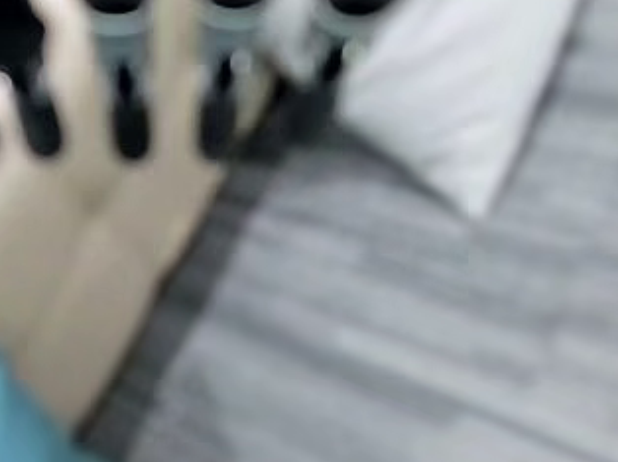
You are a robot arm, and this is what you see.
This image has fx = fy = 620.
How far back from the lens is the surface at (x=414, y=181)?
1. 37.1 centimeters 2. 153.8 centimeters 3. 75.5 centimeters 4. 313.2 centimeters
3.
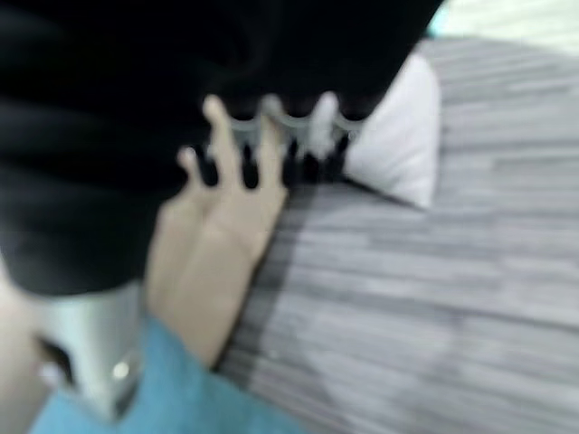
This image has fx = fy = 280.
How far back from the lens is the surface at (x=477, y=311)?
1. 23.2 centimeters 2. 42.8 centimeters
2.
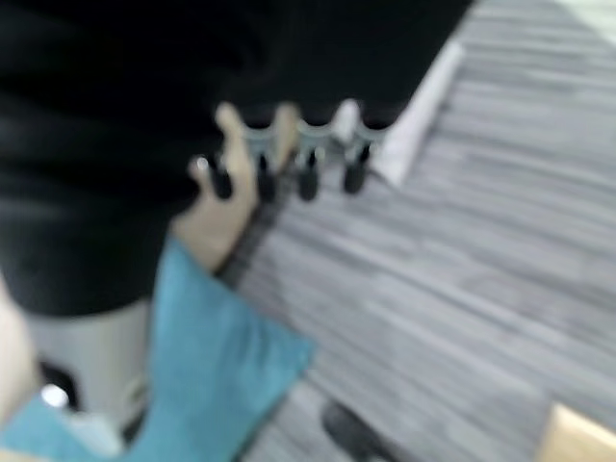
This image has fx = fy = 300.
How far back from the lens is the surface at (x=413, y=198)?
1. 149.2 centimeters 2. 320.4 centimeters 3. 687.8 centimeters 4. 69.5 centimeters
4.
